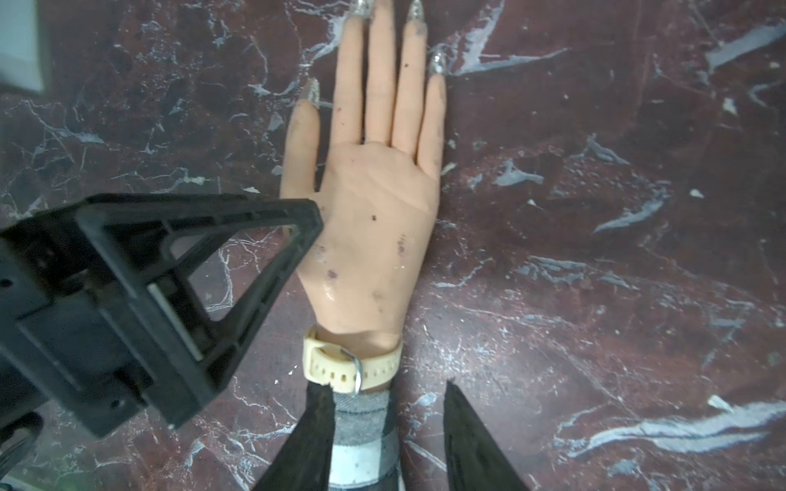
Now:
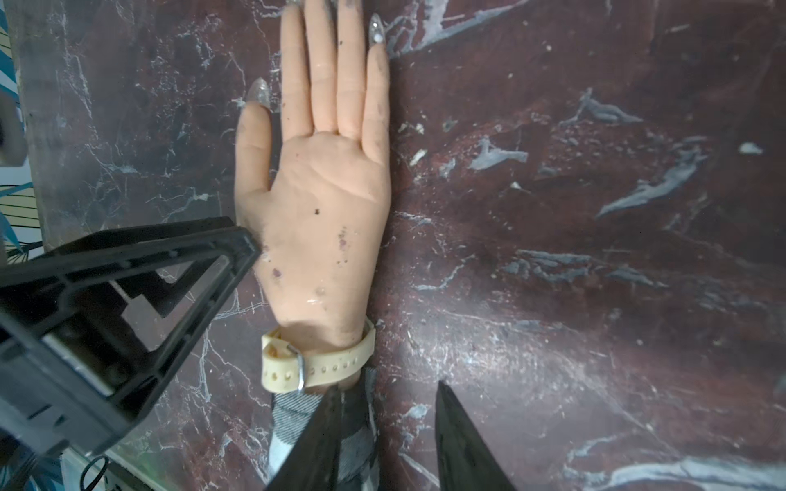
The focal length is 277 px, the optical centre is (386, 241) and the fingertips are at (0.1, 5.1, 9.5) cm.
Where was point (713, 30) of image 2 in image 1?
[678, 107]
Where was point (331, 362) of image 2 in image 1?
[380, 365]
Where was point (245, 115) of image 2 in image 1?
[300, 113]
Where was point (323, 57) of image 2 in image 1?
[385, 73]
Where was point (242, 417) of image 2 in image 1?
[223, 420]
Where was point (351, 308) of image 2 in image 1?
[401, 310]
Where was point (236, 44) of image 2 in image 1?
[260, 30]
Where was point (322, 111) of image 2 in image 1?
[380, 123]
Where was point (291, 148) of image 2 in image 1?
[345, 152]
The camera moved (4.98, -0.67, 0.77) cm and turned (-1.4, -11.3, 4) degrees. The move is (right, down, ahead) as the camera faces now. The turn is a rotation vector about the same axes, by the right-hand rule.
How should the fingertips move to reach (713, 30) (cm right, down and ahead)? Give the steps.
Match in image 1: (678, 107)
Lens distortion: small
Without the rotation = (678, 107) rotated by (1.4, 11.3, -4) degrees = (818, 29)
Disparity in x = 818 - 713 = 105 px
Pixels from centre = 818 - 386 = 432 px
Depth = (focal length * move right - pixels from centre * move ahead) / disparity = (277 * 4.98 - 432 * 0.77) / 105 = (1379.46 - 332.64) / 105 = 1046.82 / 105 = 10.0 cm
Right of the camera ≈ 11.9 cm
Down from the camera ≈ -7.1 cm
Offset = (right, down, depth) - fingertips = (11.9, -7.1, 10.0) - (0.1, 5.1, 9.5) = (11.8, -12.2, 0.5) cm
Would closing now pinch that exact spot? no
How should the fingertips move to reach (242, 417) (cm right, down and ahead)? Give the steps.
Match in image 1: (223, 420)
Lens distortion: small
Without the rotation = (223, 420) rotated by (1.4, 11.3, -4) degrees = (302, 404)
Disparity in x = 302 - 242 = 60 px
Pixels from centre = 302 - 386 = -84 px
Depth = (focal length * move right - pixels from centre * move ahead) / disparity = (277 * 4.98 - (-84) * 0.77) / 60 = (1379.46 - (-64.68)) / 60 = 1444.14 / 60 = 24.1 cm
Right of the camera ≈ -12.6 cm
Down from the camera ≈ 14.4 cm
Offset = (right, down, depth) - fingertips = (-12.6, 14.4, 24.1) - (0.1, 5.1, 9.5) = (-12.7, 9.3, 14.6) cm
Would closing now pinch that exact spot? no
